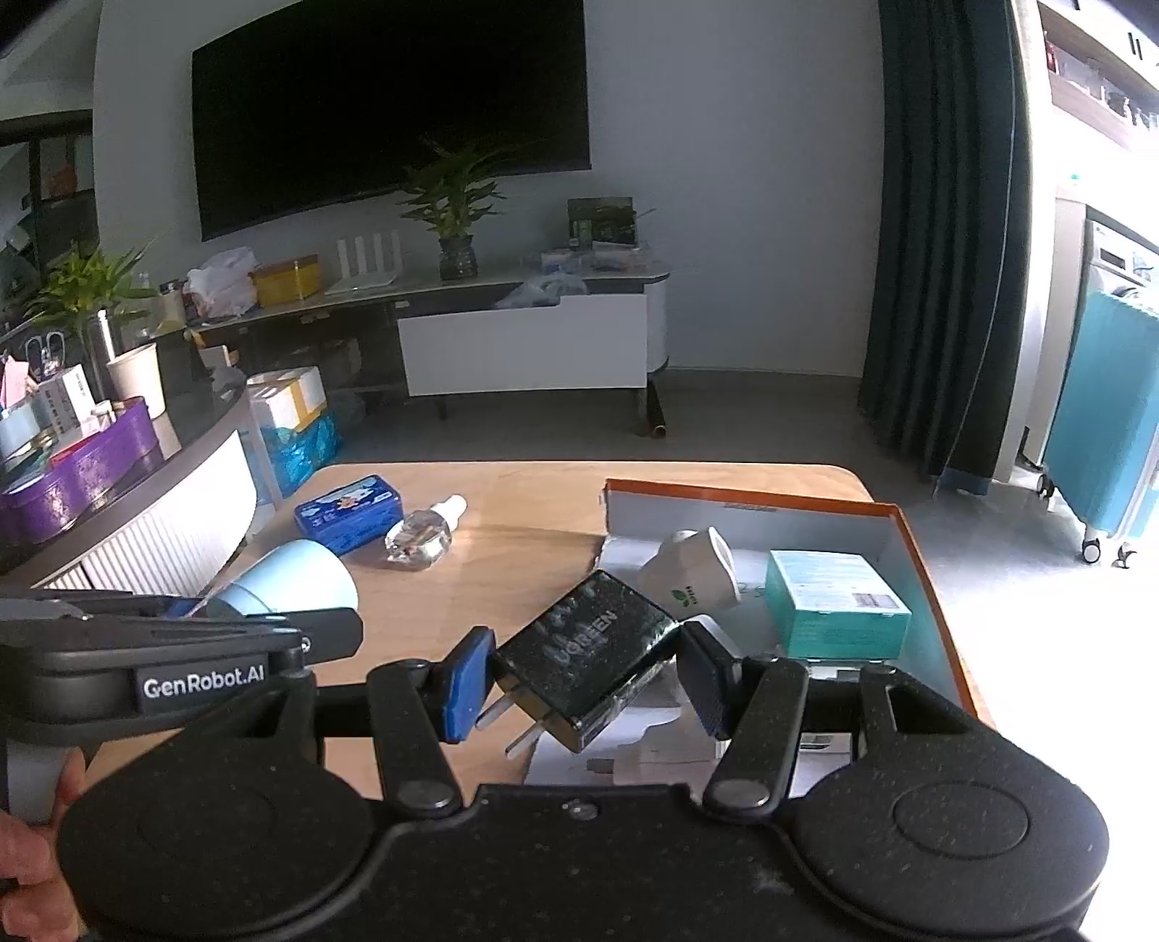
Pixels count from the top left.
[request] Going by the photo, to move the blue floss-pick box at pixel (356, 514) to where the teal carton at pixel (831, 606) is, would you go right or left?
[reply] right
[request] in the photo, does the teal carton at pixel (831, 606) have to go down or up to get to the cardboard box at pixel (287, 397)?
[reply] up
[request] Which horizontal direction in the frame leads the white bottle to the teal carton at pixel (831, 606)?
[reply] right
[request] If the teal carton at pixel (831, 606) stays put, which way does the cardboard box at pixel (287, 397) go to reach it, right or left?
[reply] right
[request] Is the white bottle farther from the camera than the teal carton at pixel (831, 606)? Answer farther if so, closer if not.
[reply] farther
